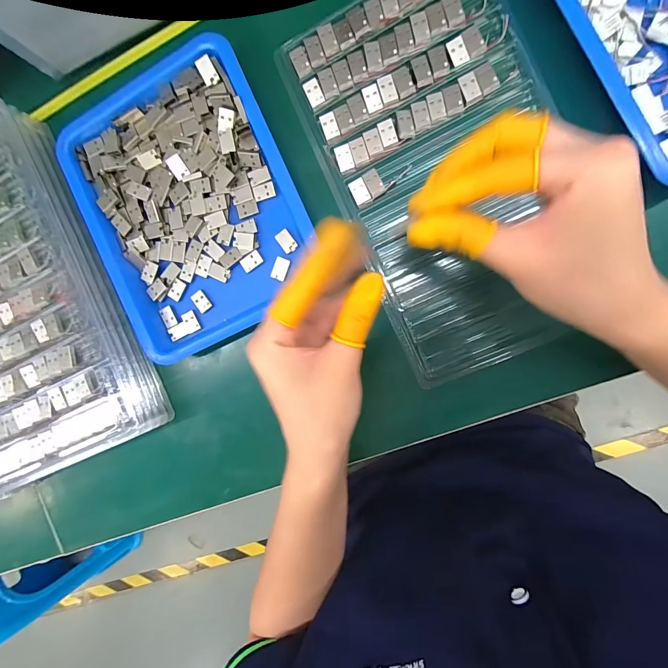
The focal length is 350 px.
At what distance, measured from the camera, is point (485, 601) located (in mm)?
200

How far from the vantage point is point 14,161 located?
0.28 meters

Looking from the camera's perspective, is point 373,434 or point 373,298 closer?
point 373,298

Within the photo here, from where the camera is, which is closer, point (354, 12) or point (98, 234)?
point (354, 12)

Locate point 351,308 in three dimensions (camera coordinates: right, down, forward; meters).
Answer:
(0.010, -0.014, 0.186)

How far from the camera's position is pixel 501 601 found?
0.644 feet

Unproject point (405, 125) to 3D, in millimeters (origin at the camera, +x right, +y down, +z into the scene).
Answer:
(53, -156, 258)

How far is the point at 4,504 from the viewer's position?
0.36 m

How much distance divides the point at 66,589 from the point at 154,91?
1.40m

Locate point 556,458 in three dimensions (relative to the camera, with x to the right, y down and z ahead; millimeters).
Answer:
(213, 119, 331)

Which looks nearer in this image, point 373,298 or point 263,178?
point 373,298

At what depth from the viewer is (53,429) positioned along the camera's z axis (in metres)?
0.29

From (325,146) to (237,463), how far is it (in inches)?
11.12

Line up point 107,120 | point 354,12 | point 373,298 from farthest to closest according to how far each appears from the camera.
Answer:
point 107,120 > point 354,12 > point 373,298

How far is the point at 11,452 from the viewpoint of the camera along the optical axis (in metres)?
0.30

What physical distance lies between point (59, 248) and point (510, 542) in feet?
1.33

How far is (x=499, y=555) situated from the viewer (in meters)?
0.23

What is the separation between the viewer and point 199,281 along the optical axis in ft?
0.98

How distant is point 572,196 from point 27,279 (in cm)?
37.6

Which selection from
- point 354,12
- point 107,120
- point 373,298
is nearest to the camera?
point 373,298

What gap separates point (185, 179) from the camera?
0.938ft

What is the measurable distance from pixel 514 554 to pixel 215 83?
400mm

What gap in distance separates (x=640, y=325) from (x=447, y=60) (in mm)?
223
